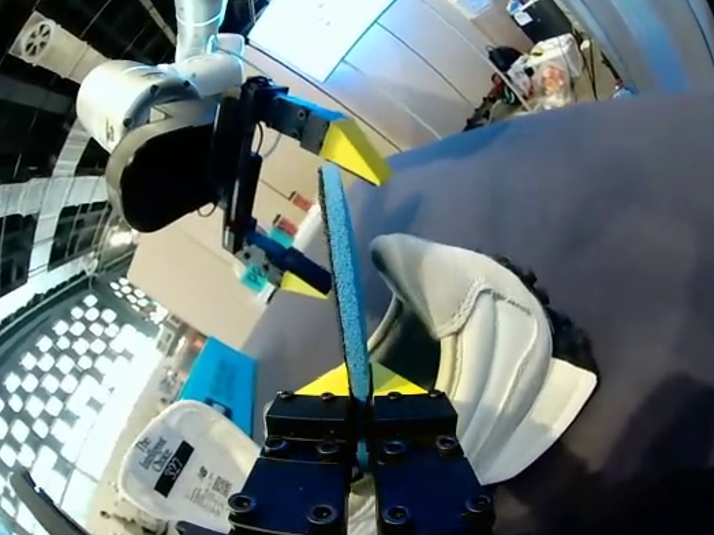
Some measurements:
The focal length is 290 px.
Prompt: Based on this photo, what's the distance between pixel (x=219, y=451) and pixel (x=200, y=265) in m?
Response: 2.46

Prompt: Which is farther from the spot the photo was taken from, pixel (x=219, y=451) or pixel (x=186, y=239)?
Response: pixel (x=186, y=239)

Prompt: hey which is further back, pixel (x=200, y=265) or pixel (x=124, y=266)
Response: pixel (x=124, y=266)

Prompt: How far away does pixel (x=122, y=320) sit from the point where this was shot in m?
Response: 3.73

